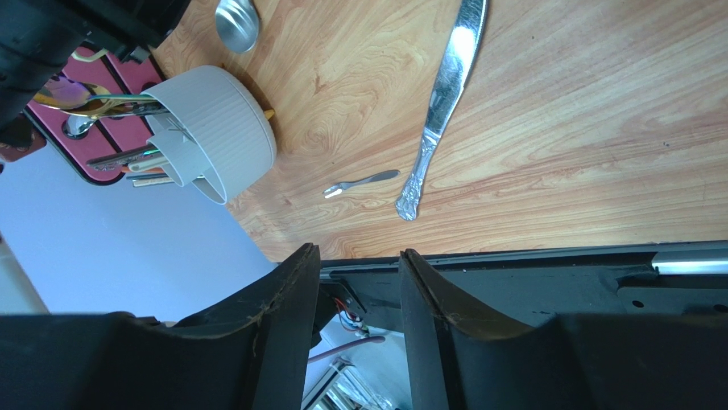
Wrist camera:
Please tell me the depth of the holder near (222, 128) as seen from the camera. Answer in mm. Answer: 375 mm or so.
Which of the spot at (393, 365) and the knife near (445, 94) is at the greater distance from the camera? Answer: The spot at (393, 365).
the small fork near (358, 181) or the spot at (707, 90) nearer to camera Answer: The spot at (707, 90) sits closer.
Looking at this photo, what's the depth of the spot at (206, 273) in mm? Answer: The camera is 860 mm from the spot at (206, 273).
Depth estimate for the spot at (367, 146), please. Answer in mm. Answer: Roughly 345 mm.
